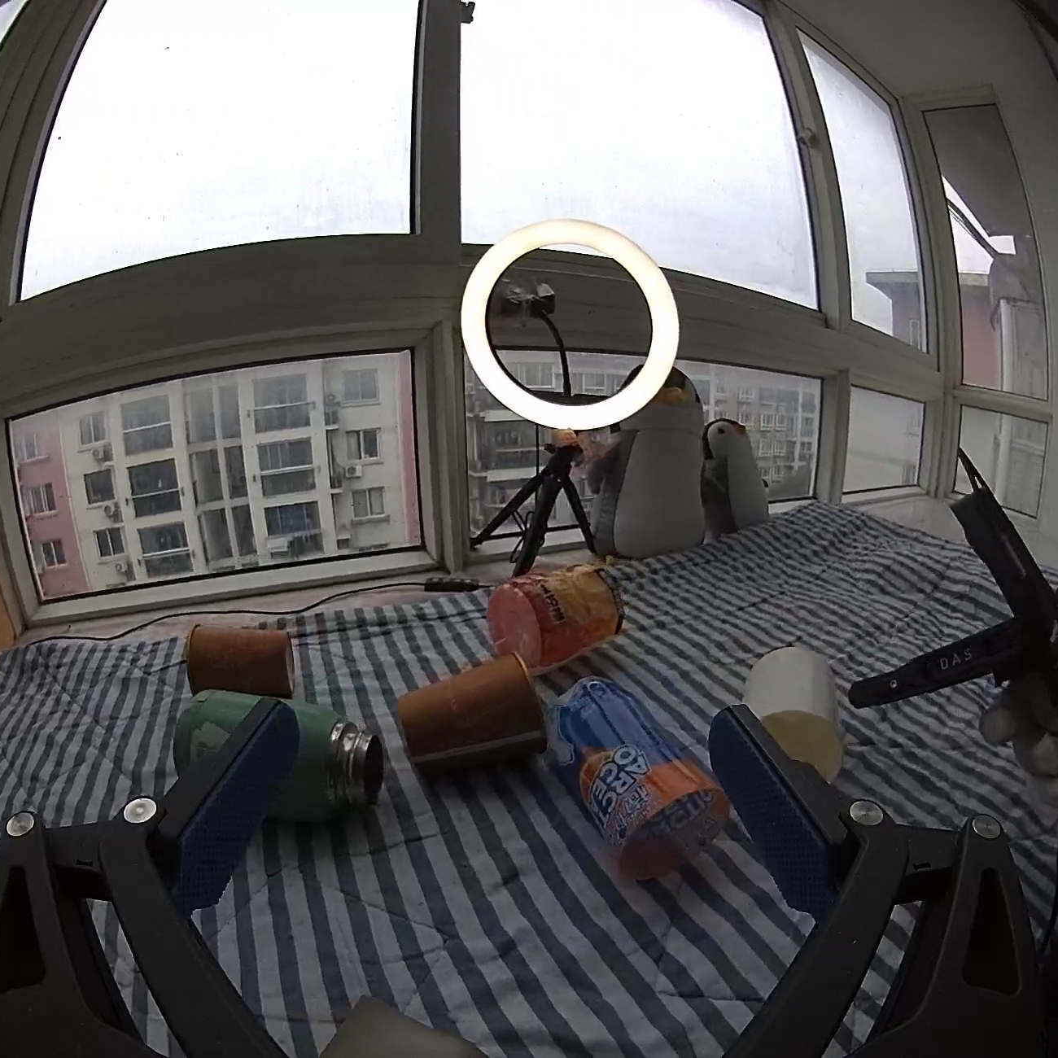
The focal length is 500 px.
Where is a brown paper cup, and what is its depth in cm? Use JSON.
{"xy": [482, 714], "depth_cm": 29.3}
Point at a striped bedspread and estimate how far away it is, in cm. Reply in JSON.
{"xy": [472, 902], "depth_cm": 21.2}
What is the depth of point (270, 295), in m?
0.496
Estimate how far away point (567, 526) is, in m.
0.785
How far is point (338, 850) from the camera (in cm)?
24.1
